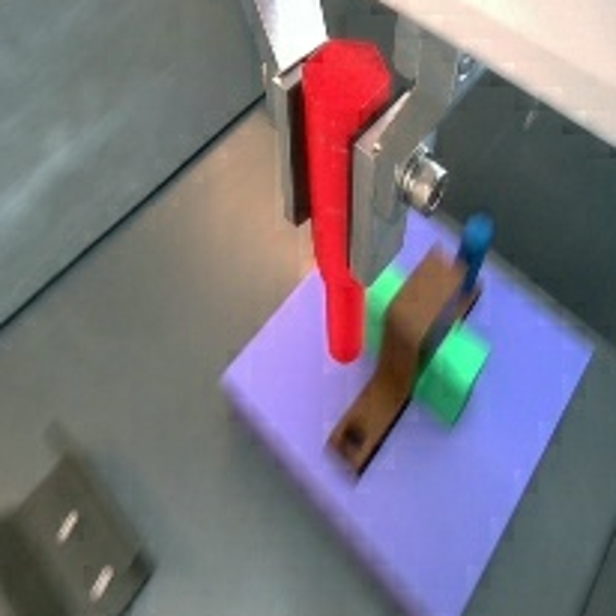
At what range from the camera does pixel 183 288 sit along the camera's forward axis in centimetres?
50.2

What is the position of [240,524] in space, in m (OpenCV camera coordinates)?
(-0.057, 0.139, 0.394)

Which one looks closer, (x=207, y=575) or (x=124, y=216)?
(x=207, y=575)

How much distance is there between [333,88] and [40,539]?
399 mm

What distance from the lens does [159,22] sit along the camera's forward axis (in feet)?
1.850

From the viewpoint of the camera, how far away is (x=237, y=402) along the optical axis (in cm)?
40.3

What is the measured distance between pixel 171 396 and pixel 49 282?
181mm

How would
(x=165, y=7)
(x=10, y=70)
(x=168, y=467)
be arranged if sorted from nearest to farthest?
(x=168, y=467), (x=10, y=70), (x=165, y=7)

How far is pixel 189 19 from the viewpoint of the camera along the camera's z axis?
0.583 metres

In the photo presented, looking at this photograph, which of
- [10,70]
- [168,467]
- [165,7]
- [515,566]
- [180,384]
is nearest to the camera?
[515,566]

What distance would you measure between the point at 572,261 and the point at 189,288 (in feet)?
1.277

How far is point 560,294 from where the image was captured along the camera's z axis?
477 mm

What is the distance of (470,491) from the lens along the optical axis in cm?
34.9

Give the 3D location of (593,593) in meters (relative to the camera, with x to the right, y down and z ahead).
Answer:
(0.229, 0.172, 0.362)

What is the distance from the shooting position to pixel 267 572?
0.377 m

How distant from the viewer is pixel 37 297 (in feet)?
1.640

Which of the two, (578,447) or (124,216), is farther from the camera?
(124,216)

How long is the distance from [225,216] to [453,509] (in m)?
0.346

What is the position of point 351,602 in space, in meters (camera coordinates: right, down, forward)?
(0.035, 0.177, 0.366)

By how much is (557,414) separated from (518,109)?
0.679 feet

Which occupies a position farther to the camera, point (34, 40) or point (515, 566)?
point (34, 40)

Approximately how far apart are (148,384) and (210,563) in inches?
5.76

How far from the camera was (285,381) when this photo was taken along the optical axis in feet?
1.287
